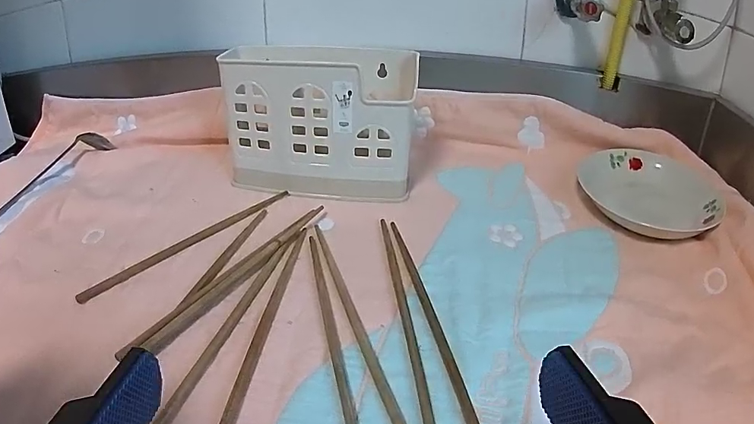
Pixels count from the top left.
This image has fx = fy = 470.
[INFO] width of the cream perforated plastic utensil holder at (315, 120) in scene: 18.7 centimeters
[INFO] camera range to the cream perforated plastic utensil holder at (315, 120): 43.6 centimeters
